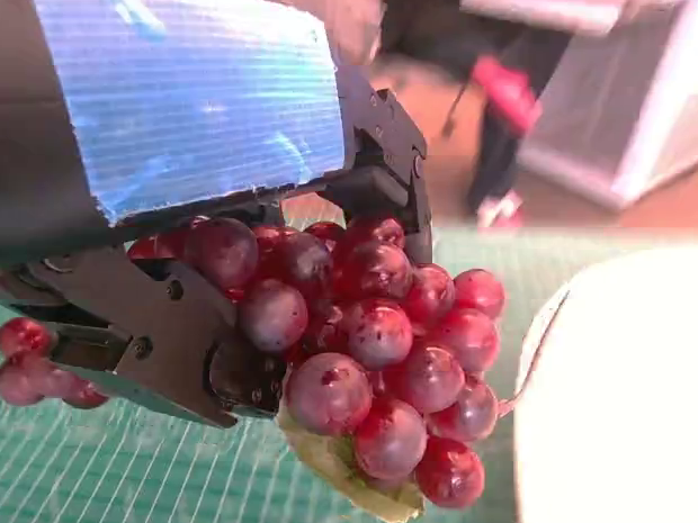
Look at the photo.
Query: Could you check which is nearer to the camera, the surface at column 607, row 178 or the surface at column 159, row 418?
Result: The surface at column 159, row 418 is nearer the lens.
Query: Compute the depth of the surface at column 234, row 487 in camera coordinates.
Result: Depth: 18.2 cm.
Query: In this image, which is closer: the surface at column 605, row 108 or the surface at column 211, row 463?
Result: Looks like the surface at column 211, row 463.
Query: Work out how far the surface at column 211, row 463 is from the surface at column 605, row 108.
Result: 183.2 cm
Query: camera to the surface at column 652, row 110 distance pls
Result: It's roughly 144.6 cm from the lens.
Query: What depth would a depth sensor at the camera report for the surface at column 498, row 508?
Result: Roughly 17.5 cm from the viewpoint.
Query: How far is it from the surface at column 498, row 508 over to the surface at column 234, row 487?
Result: It comes to 10.8 cm.
